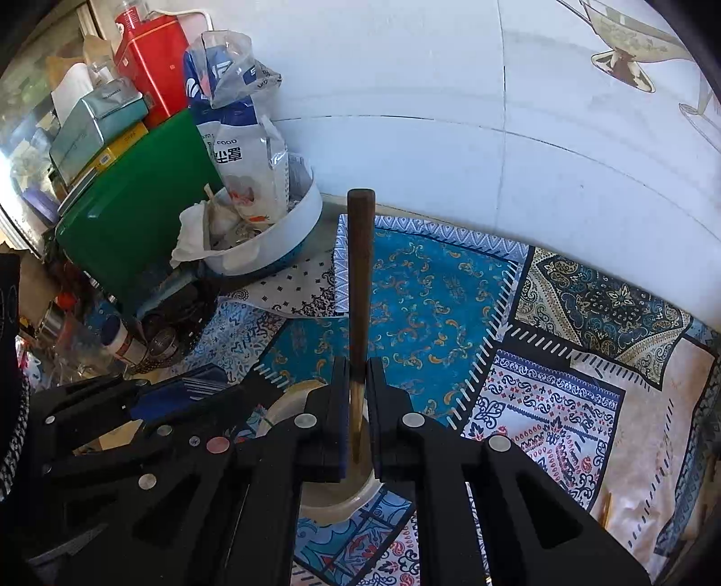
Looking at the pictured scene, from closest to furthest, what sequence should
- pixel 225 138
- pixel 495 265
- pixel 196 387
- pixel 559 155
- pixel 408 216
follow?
pixel 196 387 → pixel 559 155 → pixel 225 138 → pixel 495 265 → pixel 408 216

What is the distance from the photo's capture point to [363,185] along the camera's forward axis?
1.110 feet

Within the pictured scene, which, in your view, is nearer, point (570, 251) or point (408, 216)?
point (570, 251)

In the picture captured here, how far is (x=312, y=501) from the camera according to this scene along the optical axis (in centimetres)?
13.9

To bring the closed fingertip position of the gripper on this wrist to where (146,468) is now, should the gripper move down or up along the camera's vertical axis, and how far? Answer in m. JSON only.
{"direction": "down", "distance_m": 0.022}

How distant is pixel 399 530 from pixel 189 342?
0.315 meters

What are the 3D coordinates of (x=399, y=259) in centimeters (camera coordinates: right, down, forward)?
(5.9, -4.9, 34.8)

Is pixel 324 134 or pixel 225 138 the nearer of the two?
pixel 225 138

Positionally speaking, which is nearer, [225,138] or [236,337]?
[225,138]

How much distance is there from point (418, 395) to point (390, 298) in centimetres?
11.7

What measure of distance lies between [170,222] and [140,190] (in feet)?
0.243

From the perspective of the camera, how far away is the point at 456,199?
0.901ft

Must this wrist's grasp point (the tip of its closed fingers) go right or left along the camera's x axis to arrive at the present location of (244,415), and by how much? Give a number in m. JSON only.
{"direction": "left", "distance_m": 0.052}

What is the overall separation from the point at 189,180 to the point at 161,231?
90mm

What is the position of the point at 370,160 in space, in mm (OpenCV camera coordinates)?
(21, -161, 299)

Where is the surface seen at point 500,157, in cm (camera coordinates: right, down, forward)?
(13.4, -12.7, 20.3)

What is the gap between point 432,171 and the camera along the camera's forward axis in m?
0.263

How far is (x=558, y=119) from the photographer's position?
138 mm

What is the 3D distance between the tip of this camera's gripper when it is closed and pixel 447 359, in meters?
0.164

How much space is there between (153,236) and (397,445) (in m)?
0.438

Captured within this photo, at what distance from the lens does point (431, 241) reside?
0.324 meters

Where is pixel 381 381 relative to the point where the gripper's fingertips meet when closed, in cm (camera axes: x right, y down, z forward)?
(1.0, -0.5, -2.8)

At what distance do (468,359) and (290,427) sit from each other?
0.227 meters

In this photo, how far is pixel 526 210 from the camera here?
22.7 centimetres

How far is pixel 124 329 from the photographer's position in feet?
1.009

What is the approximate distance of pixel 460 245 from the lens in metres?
0.299

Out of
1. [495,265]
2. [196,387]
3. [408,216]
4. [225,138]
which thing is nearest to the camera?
[196,387]
